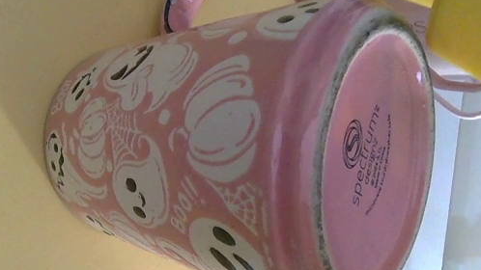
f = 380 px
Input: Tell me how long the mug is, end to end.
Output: 12.5 cm.
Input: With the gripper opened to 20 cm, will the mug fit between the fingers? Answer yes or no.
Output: Yes.
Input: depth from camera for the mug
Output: 8.2 cm.
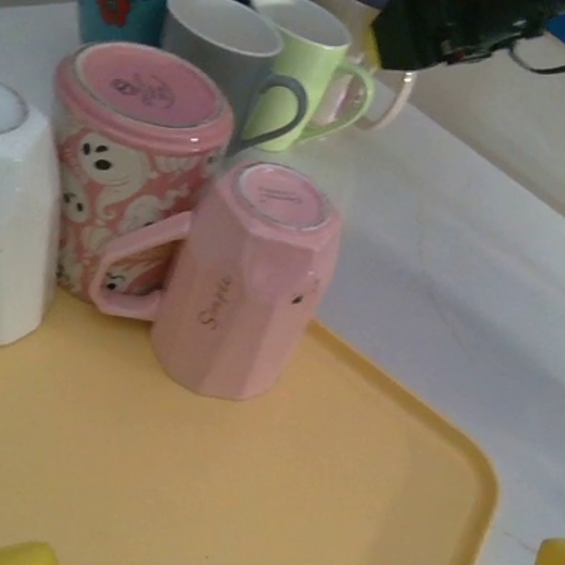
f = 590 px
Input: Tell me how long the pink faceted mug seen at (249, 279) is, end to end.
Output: 12.2 cm.
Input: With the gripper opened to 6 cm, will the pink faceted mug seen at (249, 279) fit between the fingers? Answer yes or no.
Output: No.
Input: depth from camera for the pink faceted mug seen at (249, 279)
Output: 26.6 cm.
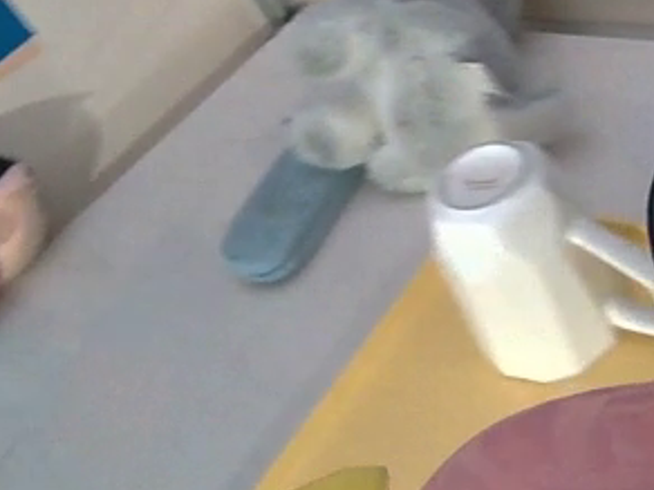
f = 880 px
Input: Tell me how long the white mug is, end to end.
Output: 12.4 cm.
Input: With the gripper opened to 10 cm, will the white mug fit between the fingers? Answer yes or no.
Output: Yes.
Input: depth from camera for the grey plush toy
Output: 56.0 cm.
